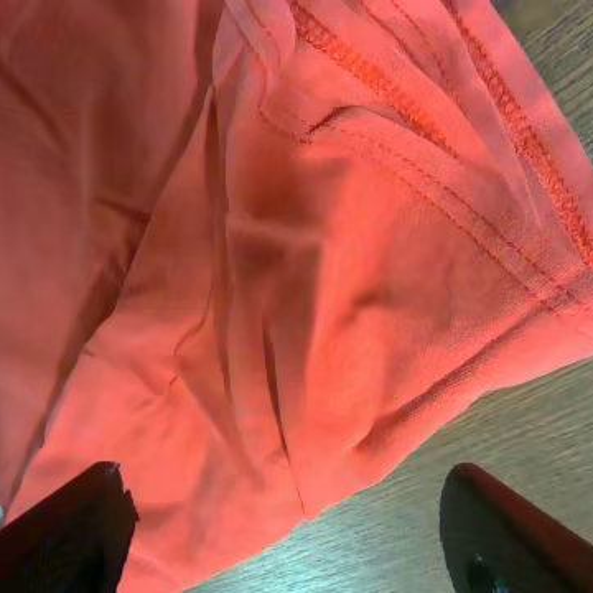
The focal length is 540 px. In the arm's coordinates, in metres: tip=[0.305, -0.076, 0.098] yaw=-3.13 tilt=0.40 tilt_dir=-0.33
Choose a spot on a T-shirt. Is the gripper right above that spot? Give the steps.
T-shirt: at (180, 238)
Where the gripper would land: (383, 334)
Error right in the image: about -0.080 m
Error up in the image: about 0.023 m
Image right, in the arm's axes = (cos(yaw), sin(yaw)) = (cos(-3.13), sin(-3.13)) = (-1.000, -0.012)
Image up, in the arm's axes = (-sin(yaw), cos(yaw)) = (0.012, -1.000)
Move = error right * image right + error up * image up = -0.080 * (-1.000, -0.012) + 0.023 * (0.012, -1.000) = (0.080, -0.022) m
New position = tip + move = (0.305, -0.076) + (0.080, -0.022) = (0.385, -0.098) m
Distance to move = sqrt(0.080^2 + (-0.022)^2) = 0.083 m
Lined up (within 0.02 m)? 0.083 >= 0.02, so no
